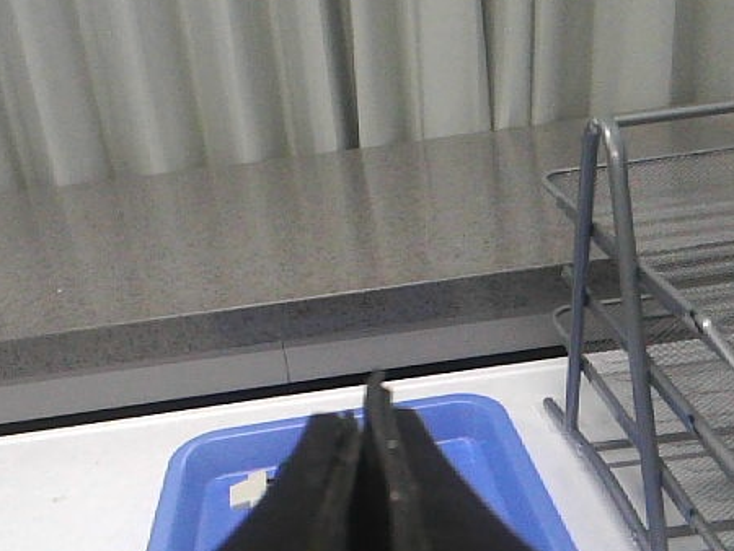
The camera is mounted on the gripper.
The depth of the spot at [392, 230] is 86 centimeters.
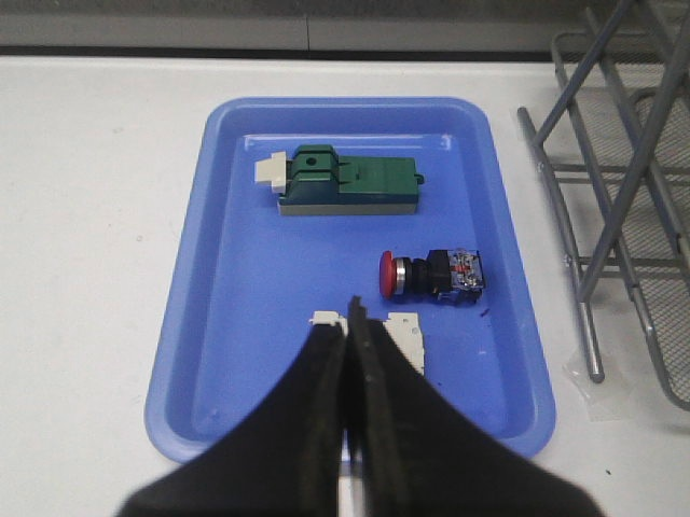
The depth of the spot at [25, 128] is 52 centimeters.
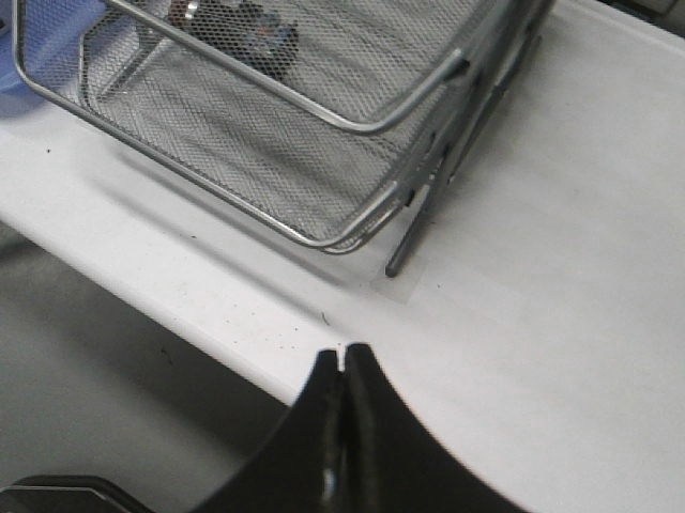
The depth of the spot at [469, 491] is 6 centimeters.
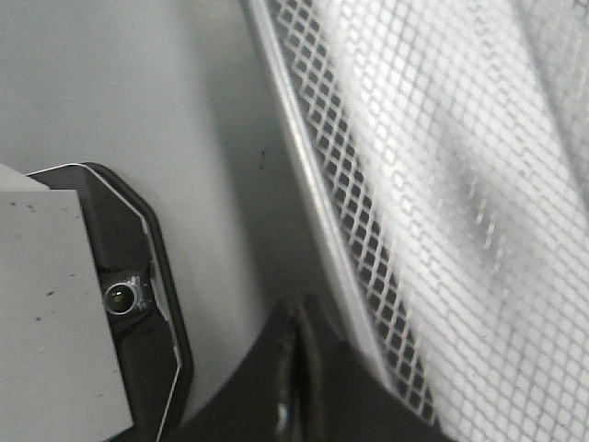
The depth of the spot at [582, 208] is 21 centimeters.
